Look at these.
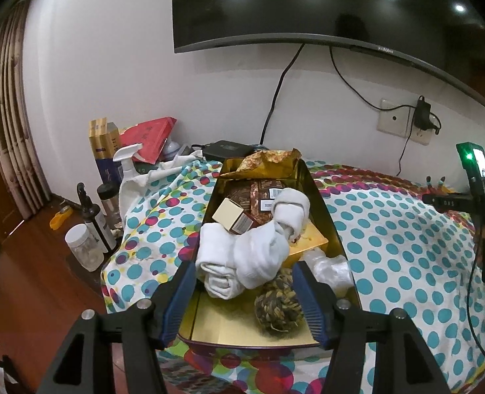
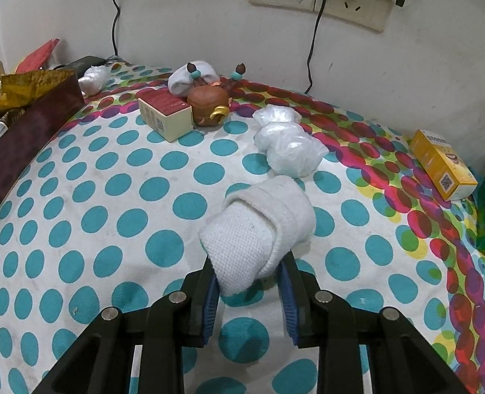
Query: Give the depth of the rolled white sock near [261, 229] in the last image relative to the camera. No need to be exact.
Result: 10 centimeters
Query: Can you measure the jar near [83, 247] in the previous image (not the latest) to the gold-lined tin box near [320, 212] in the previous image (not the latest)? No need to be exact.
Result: 51 centimeters
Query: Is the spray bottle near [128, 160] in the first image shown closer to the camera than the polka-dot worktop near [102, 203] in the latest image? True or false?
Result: false
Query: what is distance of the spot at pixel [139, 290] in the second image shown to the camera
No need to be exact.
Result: 12 centimeters
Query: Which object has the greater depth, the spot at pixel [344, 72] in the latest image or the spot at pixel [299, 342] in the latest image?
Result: the spot at pixel [344, 72] in the latest image
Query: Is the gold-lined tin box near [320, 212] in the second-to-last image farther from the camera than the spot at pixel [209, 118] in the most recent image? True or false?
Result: true
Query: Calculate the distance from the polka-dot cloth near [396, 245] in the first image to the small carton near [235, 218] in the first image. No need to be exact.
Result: 26 centimeters
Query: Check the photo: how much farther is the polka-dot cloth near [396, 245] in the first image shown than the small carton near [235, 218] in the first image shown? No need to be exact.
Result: 4 centimeters
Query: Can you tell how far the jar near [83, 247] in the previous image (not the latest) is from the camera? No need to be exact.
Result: 37 centimeters
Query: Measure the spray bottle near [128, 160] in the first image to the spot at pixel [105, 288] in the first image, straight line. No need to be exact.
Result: 33 centimeters
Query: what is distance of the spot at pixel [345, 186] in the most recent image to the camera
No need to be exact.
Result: 18 centimeters
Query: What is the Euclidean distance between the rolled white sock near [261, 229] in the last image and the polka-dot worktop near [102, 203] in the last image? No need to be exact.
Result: 13 centimeters
